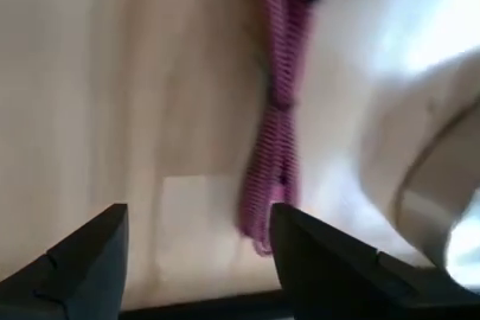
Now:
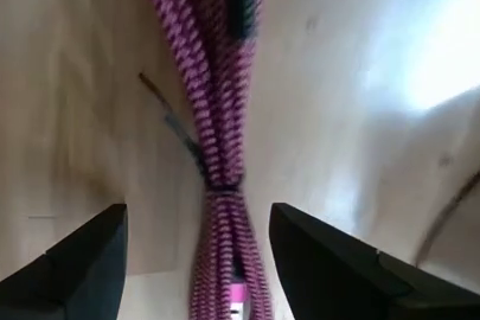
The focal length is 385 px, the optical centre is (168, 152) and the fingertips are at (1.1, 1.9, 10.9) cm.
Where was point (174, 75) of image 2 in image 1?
[264, 25]
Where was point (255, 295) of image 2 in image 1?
[289, 194]
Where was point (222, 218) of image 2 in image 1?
[275, 132]
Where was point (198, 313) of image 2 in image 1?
[244, 212]
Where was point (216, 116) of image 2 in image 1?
[288, 56]
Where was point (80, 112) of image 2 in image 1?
[194, 48]
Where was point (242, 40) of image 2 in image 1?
[313, 8]
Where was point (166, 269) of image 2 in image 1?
[225, 172]
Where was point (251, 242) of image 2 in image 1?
[295, 155]
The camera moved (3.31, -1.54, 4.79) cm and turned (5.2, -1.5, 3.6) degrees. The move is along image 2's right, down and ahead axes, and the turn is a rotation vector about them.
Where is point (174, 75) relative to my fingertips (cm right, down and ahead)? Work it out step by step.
Same point in image 1: (264, 25)
Lens distortion: small
Corrected for the turn = (264, 25) rotated by (-5.2, 1.5, -3.6) degrees = (265, 56)
Parallax in x = 265 − 174 = 91 px
Pixels from centre = 265 − 168 = 97 px
Depth = (focal length × move right − pixels from centre × move ahead) / parallax = (385 × 3.31 − 97 × 4.79) / 91 = (1274.35 − 464.63) / 91 = 809.72 / 91 = 8.9 cm
Right of the camera = (x − centre x) × depth / focal length = (174 − 168) × 8.9 / 385 = 0.1 cm
Down from the camera = (y − centre y) × depth / focal length = (75 − 152) × 8.9 / 385 = -1.8 cm
From the fingertips = (right, down, depth) − fingertips = (0.1, -1.8, 8.9) − (1.1, 1.9, 10.9) = (-1.0, -3.7, -2.0) cm
Between the fingers? no
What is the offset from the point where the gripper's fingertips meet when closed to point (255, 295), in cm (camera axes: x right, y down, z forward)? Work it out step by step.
Same point in image 1: (289, 194)
Lens distortion: small
Corrected for the turn = (289, 194) rotated by (-5.2, 1.5, -3.6) degrees = (305, 222)
Parallax in y = 222 − 295 = -73 px
Pixels from centre = 222 − 152 = 70 px
Depth = (focal length × move down − pixels from centre × move ahead) / parallax = (385 × (-1.54) − 70 × 4.79) / (-73) = (-592.9 − 335.3) / (-73) = -928.2 / (-73) = 12.7 cm
Right of the camera = (x − centre x) × depth / focal length = (255 − 168) × 12.7 / 385 = 2.9 cm
Down from the camera = (y − centre y) × depth / focal length = (295 − 152) × 12.7 / 385 = 4.7 cm
From the fingertips = (right, down, depth) − fingertips = (2.9, 4.7, 12.7) − (1.1, 1.9, 10.9) = (1.8, 2.8, 1.8) cm
Between the fingers? no
